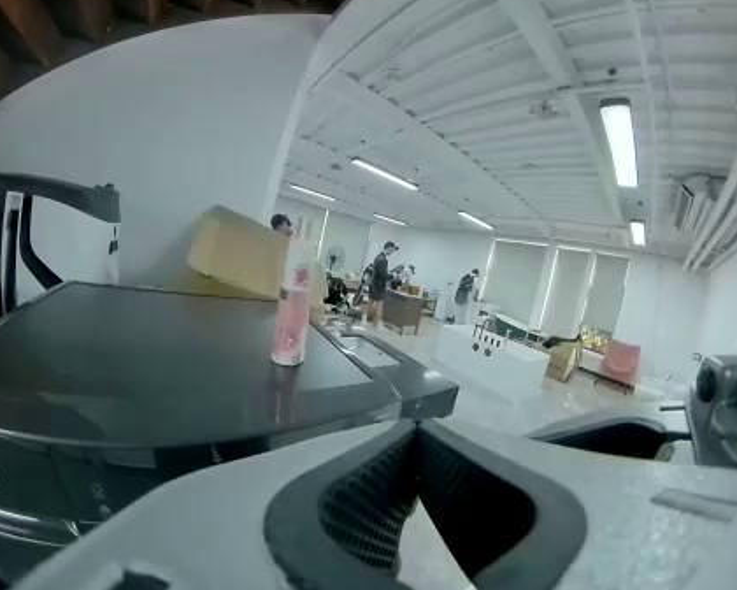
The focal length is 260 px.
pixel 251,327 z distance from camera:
0.50 meters
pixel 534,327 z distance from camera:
4.55 meters
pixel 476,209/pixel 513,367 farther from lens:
Pixel 476,209
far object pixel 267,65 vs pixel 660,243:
Pixel 660,243
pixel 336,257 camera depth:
5.21 meters
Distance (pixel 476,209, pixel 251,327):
5.03 meters
